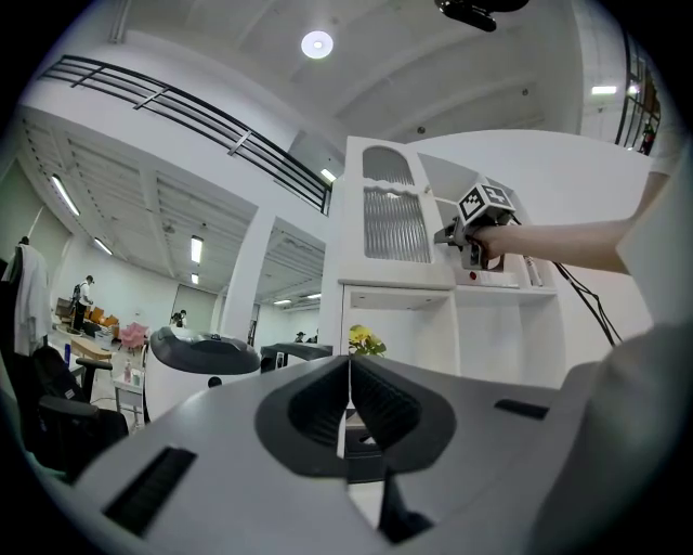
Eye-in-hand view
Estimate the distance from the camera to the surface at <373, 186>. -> It's 0.461 metres away.
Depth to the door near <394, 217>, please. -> I'd say 0.426 metres.
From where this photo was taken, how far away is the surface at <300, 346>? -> 1.025 metres.
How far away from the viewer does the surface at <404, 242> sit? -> Approximately 0.399 metres.
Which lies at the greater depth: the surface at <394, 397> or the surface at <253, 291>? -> the surface at <253, 291>
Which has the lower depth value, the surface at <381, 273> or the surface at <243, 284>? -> The surface at <381, 273>, I think.
